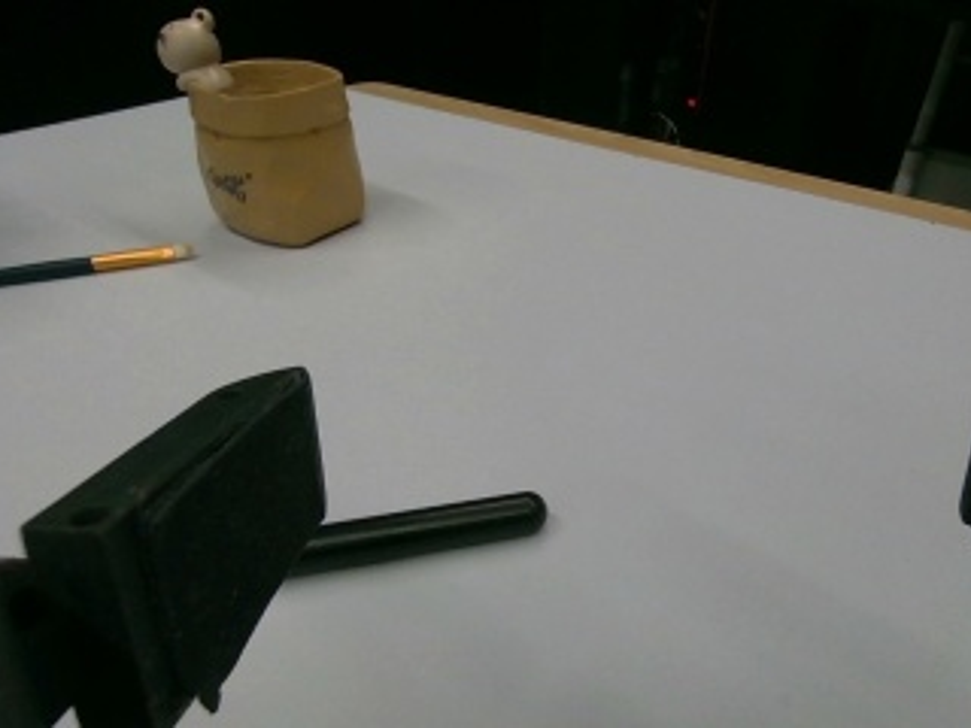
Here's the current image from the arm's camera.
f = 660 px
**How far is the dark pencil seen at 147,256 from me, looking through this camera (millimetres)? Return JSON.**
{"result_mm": 321}

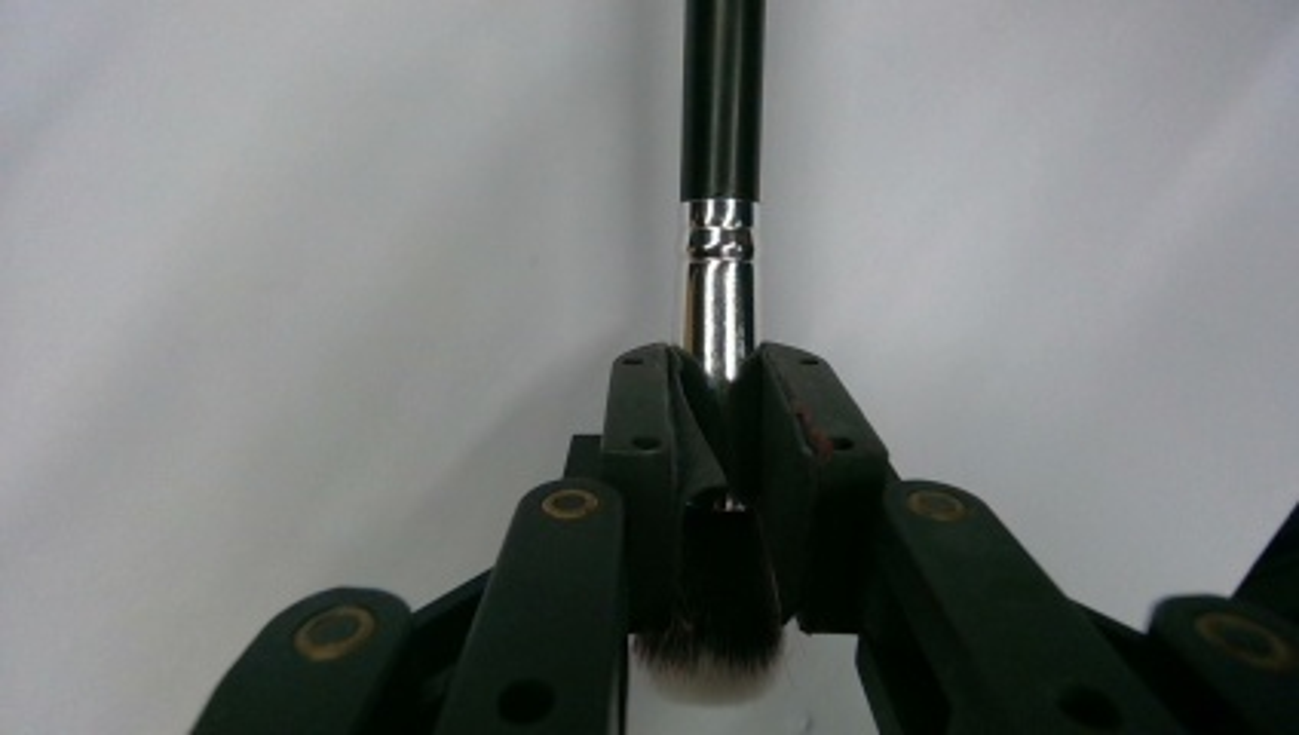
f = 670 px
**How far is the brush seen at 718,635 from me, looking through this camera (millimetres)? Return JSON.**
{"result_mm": 85}

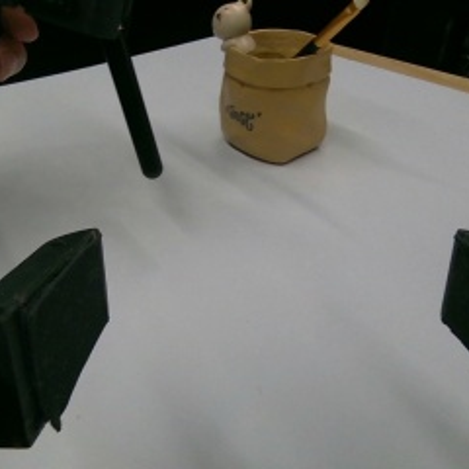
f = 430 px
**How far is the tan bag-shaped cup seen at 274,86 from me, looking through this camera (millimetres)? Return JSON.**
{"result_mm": 280}

